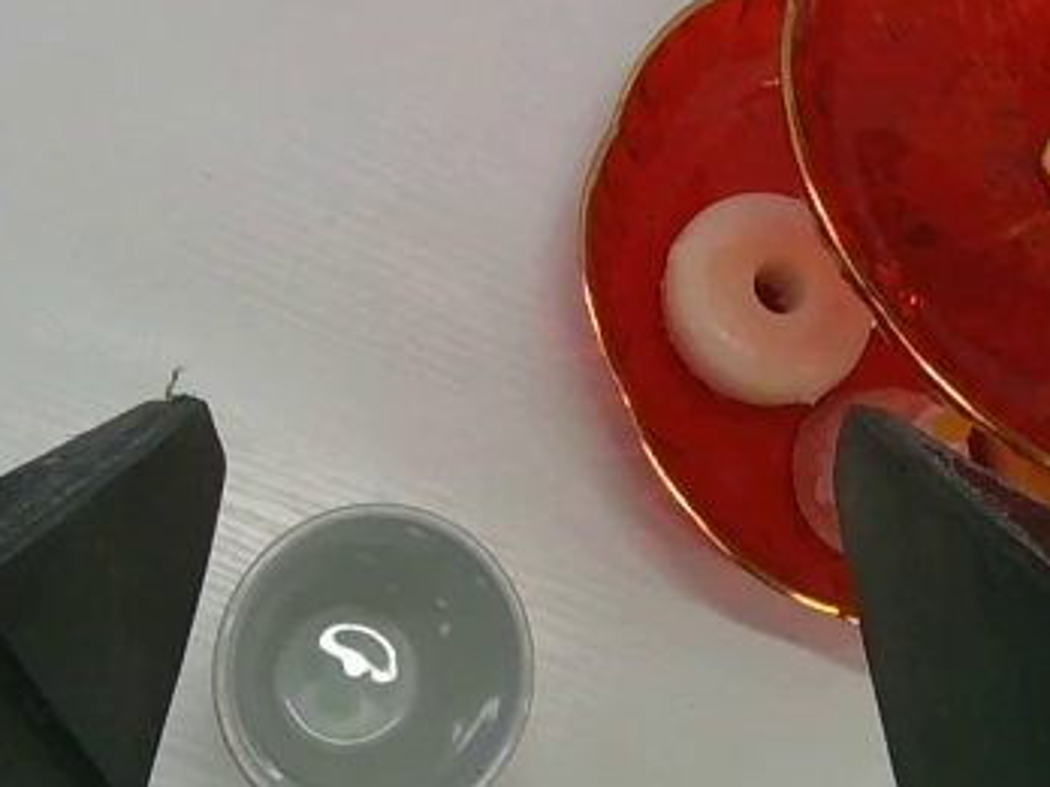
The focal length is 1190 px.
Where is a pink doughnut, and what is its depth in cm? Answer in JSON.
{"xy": [767, 321], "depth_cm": 36.4}
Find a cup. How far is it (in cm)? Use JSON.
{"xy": [372, 652], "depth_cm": 28.5}
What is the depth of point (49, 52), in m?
0.377
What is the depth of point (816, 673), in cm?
36.3
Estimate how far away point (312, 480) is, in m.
0.349
